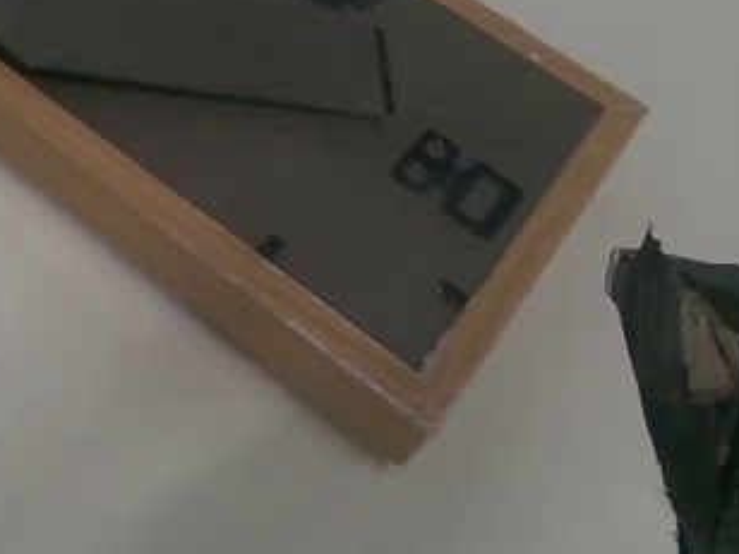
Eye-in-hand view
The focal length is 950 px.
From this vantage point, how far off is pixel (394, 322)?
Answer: 18.7 cm
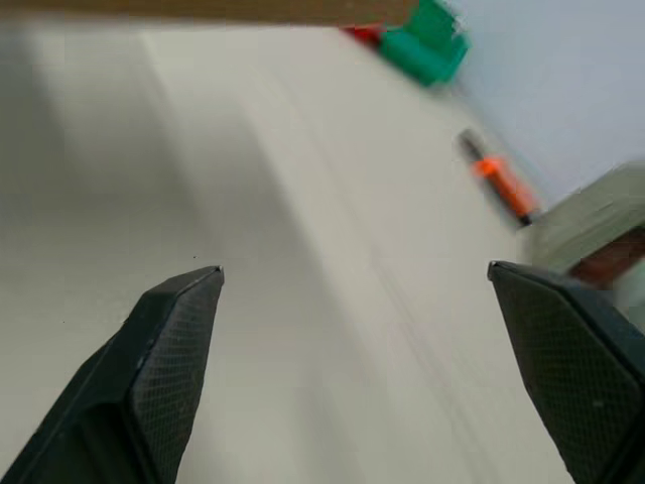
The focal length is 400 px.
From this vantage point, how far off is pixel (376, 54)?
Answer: 55.9 cm
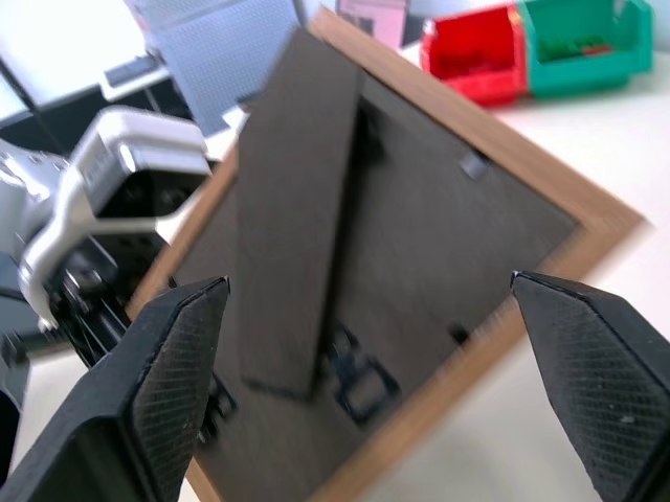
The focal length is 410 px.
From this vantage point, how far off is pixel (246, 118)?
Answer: 14.4 cm
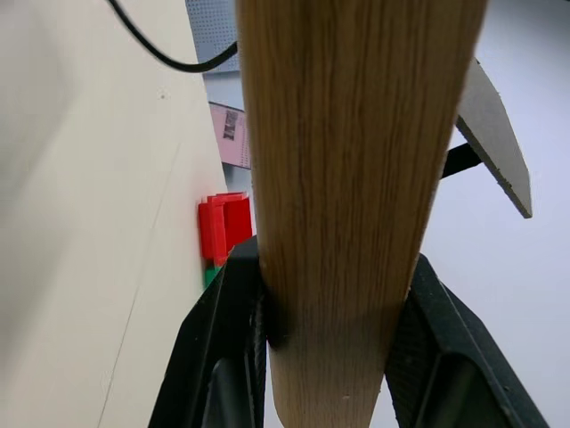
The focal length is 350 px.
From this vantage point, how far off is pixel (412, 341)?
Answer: 6.5 cm
